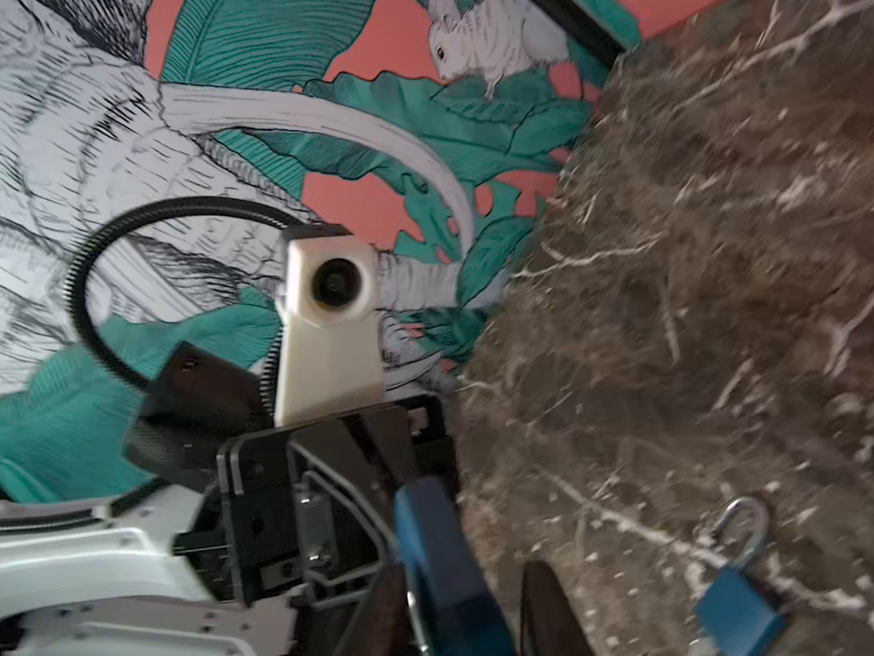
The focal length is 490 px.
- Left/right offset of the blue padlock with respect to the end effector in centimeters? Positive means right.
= 15.1
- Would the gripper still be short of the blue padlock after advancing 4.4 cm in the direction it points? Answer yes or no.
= yes
